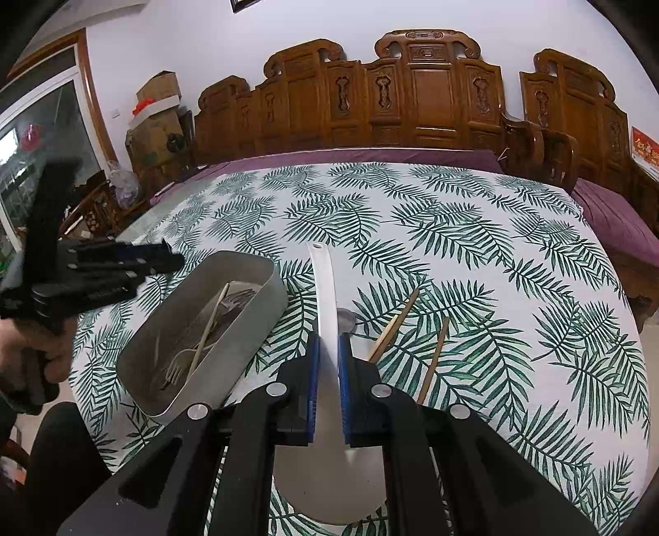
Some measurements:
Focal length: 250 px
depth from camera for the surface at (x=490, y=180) Around 18.0 inches.
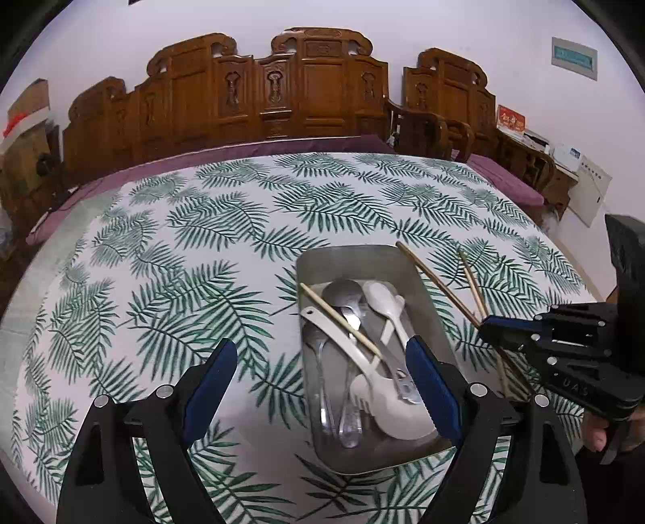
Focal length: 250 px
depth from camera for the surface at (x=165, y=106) Around 35.1 inches.
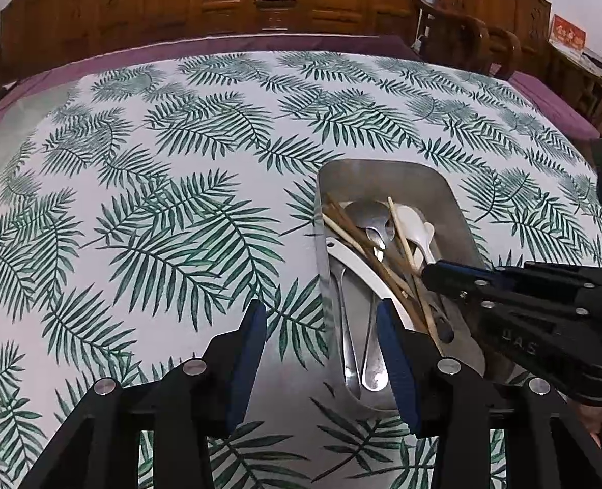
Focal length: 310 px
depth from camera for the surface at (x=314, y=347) Around 8.8 inches.
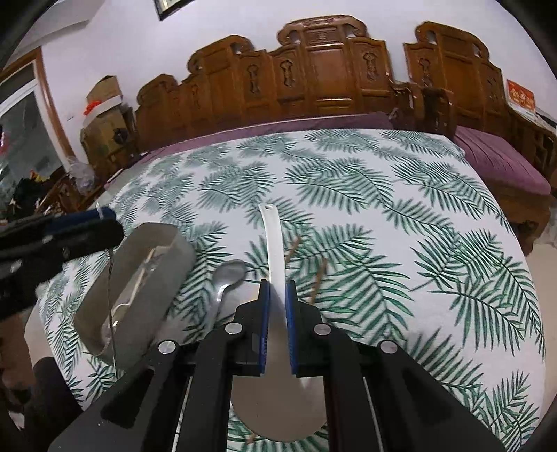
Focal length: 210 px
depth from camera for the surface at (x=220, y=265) Around 10.6 inches.
